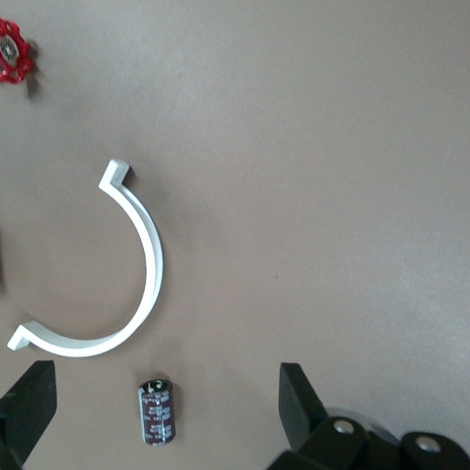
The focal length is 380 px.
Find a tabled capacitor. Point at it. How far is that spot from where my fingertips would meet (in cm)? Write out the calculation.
Where the fingertips would meet: at (167, 382), depth ~ 16.4 cm
Tabled capacitor: at (156, 413), depth ~ 31.9 cm
Forward = object depth - fingertip depth = 31.9 - 16.4 = 15.5 cm
Right of the fingertips ~ -1.9 cm
Down from the fingertips ~ 8.5 cm
Straight-line distance = sqrt(forward**2 + right**2 + down**2) = sqrt(15.5**2 + (-1.9)**2 + 8.5**2) = 17.8 cm
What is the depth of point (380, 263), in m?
0.29
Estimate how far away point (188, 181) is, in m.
0.32
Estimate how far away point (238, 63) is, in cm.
30.2
